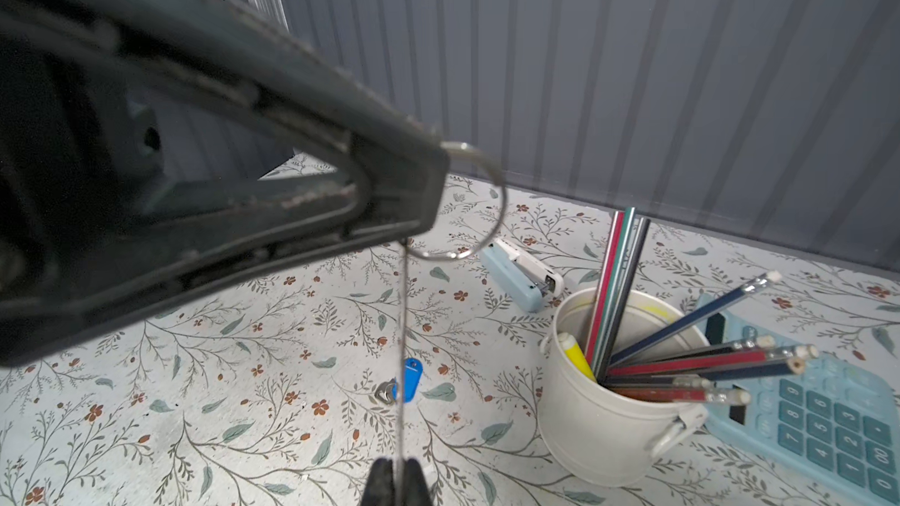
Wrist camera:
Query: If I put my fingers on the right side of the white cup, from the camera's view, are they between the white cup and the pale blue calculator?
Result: yes
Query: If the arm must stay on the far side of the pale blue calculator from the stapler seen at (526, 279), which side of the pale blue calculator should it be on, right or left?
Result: right
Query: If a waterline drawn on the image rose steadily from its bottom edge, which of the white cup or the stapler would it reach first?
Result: the white cup
